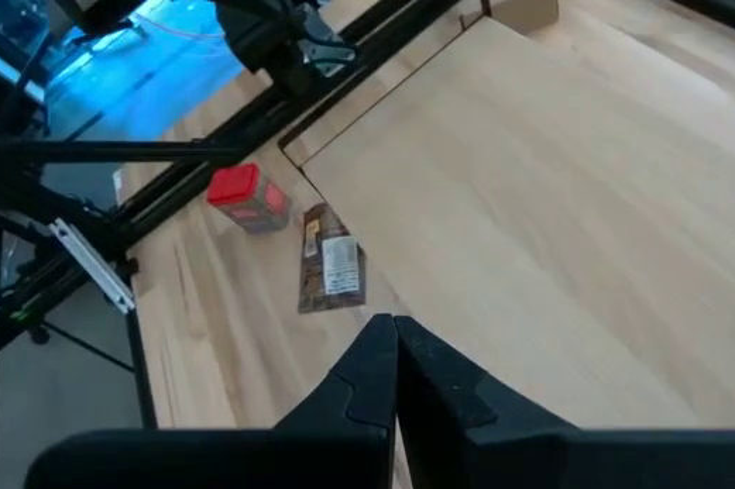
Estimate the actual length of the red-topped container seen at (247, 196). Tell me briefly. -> Around 4.0in, longest side.
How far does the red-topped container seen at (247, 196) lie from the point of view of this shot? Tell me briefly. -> Around 20.0in.
